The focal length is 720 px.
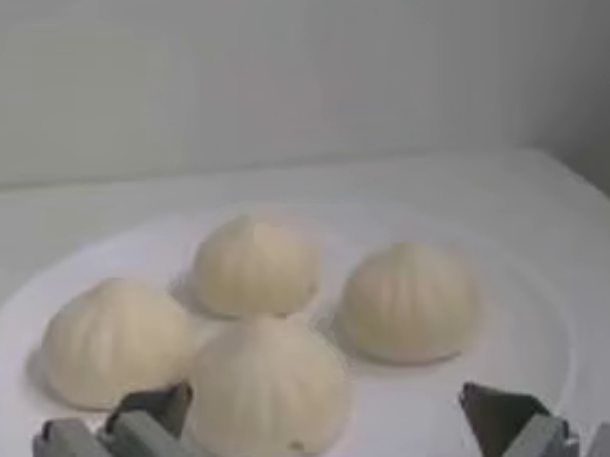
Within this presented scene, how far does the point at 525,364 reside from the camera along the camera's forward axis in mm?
366

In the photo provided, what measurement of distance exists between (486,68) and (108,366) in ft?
1.555

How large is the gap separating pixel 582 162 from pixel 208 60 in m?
0.388

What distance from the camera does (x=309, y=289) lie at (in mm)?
438

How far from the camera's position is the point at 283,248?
0.425m

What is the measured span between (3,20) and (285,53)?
24.7 cm

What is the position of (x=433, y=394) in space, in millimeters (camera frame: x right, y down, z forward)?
(65, 84, 364)

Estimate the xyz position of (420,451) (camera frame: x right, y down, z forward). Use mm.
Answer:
(53, 103, 332)

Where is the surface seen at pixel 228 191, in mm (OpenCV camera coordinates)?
(-71, -34, 663)

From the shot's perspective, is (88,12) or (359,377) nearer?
(359,377)

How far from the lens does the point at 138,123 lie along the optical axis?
66.4 cm

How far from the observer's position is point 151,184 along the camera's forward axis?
0.685 meters

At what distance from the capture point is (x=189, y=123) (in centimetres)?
66.9

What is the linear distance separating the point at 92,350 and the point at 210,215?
20.6 cm

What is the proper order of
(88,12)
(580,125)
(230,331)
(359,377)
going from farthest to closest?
(580,125), (88,12), (359,377), (230,331)

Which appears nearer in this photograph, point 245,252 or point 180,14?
point 245,252

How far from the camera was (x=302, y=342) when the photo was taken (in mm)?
328

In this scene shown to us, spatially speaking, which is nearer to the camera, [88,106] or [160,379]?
[160,379]

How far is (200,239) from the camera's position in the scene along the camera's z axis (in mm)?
518

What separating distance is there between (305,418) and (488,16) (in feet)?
1.549

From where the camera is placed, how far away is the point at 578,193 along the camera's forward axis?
24.94 inches

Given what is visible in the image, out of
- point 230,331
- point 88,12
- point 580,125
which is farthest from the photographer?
point 580,125

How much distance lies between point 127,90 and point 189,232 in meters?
0.195
